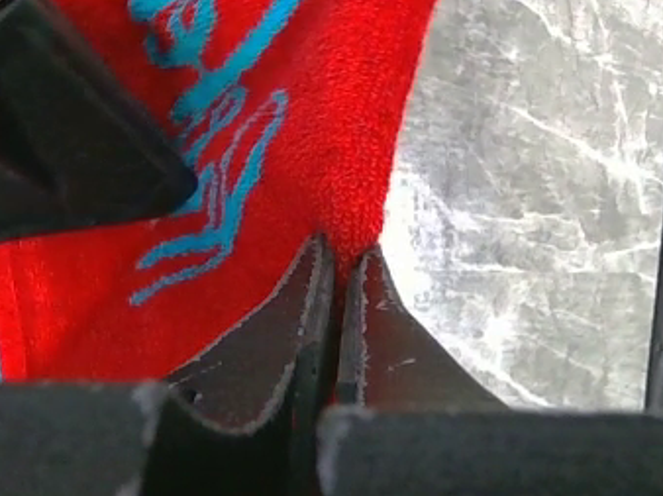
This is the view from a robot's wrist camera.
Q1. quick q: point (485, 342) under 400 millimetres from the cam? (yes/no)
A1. Yes

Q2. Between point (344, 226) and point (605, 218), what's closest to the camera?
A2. Point (344, 226)

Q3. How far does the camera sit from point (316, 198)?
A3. 151 millimetres

